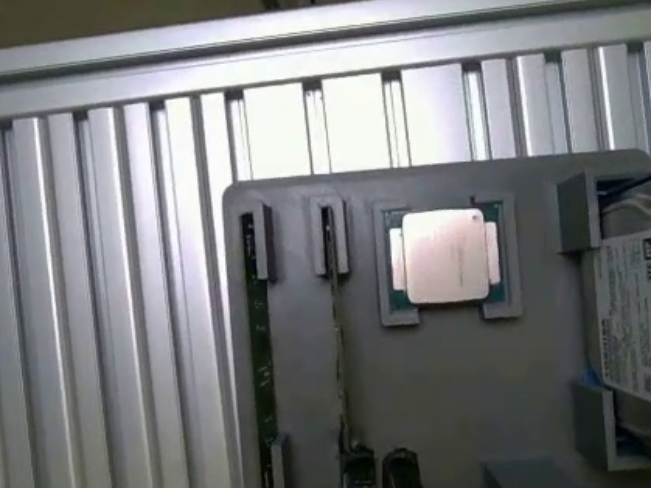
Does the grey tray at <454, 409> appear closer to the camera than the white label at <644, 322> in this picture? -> No
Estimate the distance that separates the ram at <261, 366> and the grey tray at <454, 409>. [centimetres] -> Around 9.4 cm
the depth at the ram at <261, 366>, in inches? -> Around 11.0 in
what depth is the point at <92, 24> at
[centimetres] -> Around 115.6 cm
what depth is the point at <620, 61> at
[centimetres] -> Around 30.4 cm
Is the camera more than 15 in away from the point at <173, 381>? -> No
